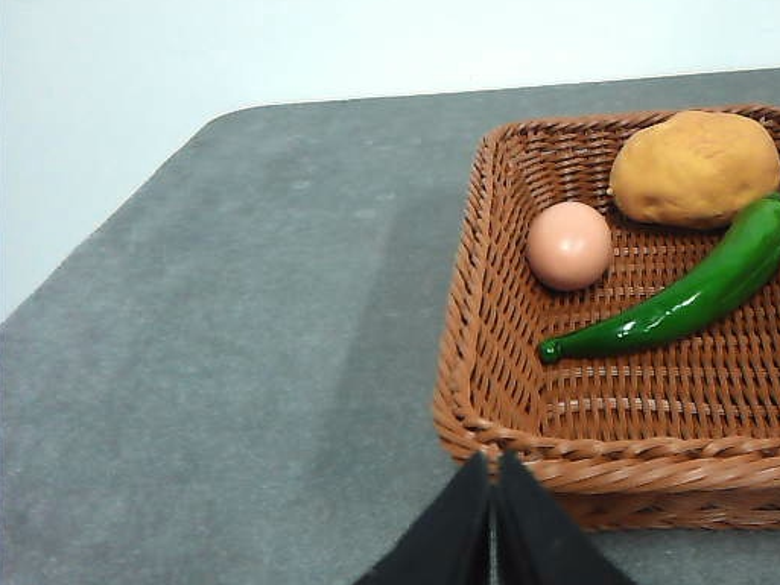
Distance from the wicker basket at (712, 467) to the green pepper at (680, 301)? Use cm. 12.8
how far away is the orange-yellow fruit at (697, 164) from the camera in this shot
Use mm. 363
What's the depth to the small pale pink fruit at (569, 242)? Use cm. 33.7
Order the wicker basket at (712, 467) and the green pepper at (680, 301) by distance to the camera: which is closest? wicker basket
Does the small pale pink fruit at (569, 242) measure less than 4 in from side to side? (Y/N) Y.
